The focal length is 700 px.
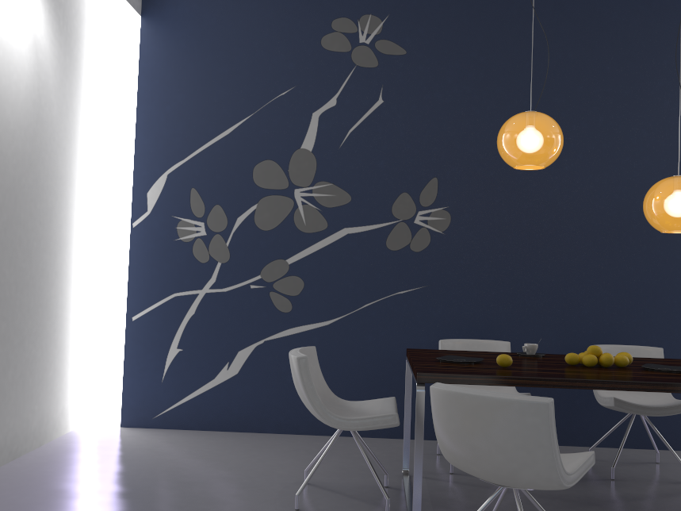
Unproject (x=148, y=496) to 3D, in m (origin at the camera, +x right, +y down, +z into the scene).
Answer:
(-1.03, 1.30, 3.83)

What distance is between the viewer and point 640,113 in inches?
210

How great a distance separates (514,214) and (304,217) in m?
1.62

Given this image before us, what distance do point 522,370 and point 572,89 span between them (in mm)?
2789

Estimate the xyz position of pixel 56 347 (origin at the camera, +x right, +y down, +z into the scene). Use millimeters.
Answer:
(-1989, 647, 4994)

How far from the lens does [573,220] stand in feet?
17.5

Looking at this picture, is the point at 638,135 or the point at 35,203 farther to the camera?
the point at 638,135

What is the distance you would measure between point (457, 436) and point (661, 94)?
150 inches

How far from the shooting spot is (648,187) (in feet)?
17.4

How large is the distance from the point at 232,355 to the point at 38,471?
1626 mm

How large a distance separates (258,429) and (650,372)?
2962 mm

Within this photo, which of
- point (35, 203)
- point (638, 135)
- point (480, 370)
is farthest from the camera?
point (638, 135)

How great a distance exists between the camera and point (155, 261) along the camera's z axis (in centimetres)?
548

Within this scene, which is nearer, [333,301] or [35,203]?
[35,203]

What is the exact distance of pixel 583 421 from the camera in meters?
5.28

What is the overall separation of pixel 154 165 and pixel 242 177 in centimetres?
70

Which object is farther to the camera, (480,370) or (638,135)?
(638,135)

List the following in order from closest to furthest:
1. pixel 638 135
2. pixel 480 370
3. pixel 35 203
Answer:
pixel 480 370
pixel 35 203
pixel 638 135

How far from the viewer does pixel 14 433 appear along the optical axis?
14.6 feet

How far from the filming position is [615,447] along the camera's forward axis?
5.27 m

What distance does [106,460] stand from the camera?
14.8ft

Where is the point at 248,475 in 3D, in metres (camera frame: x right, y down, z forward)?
(-0.55, 1.33, 4.27)

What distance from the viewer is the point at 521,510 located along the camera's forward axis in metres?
2.78
